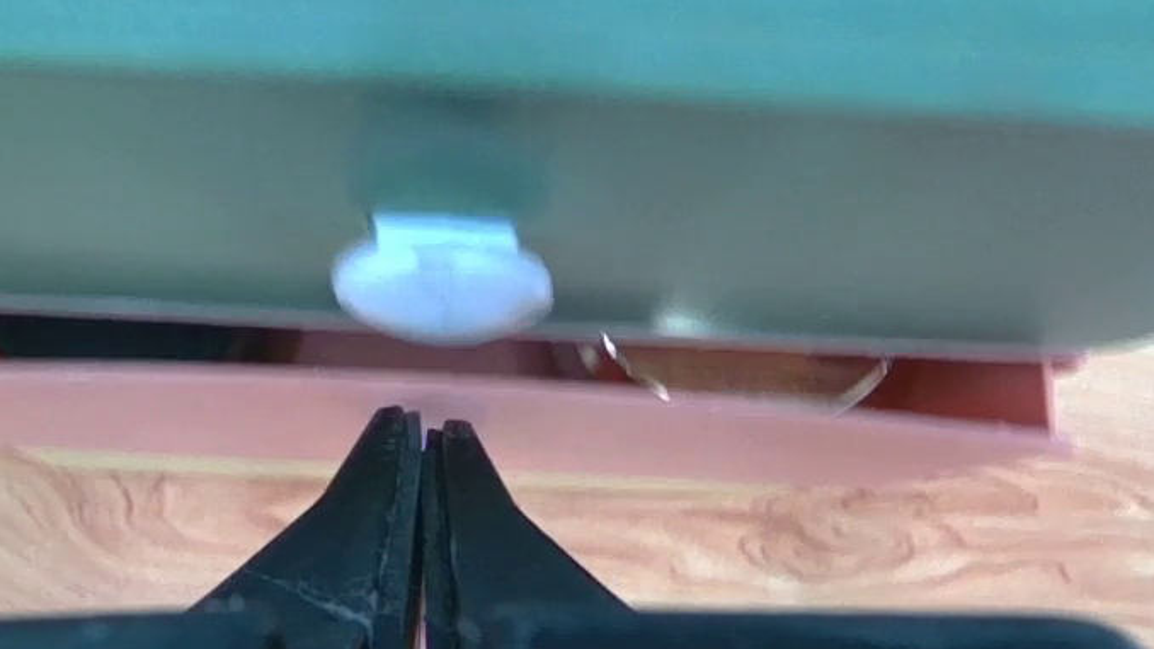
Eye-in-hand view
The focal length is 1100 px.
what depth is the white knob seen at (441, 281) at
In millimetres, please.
112 mm.
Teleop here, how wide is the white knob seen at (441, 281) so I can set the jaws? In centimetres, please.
2.3 cm.
